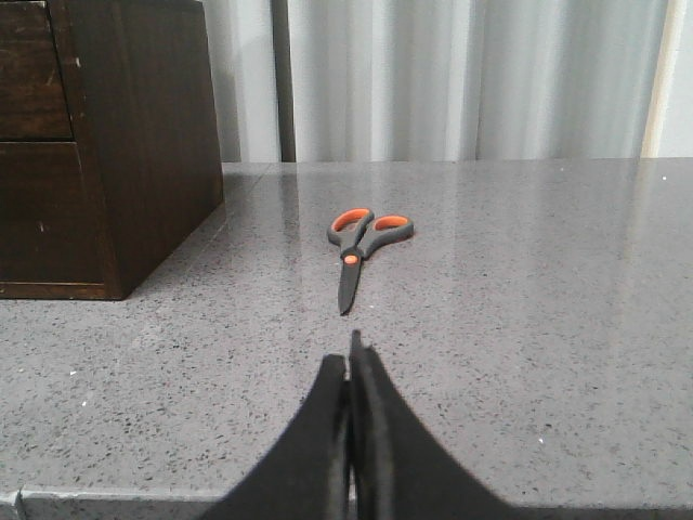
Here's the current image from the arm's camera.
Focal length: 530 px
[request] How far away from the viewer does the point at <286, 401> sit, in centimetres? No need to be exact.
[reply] 27 centimetres
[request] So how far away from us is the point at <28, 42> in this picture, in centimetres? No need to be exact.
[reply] 32 centimetres
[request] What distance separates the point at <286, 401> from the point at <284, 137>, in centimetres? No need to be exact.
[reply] 58 centimetres
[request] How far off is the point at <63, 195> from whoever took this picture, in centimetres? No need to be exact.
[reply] 35 centimetres
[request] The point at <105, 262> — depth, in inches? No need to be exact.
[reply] 15 inches
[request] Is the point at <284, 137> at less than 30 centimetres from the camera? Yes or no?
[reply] no
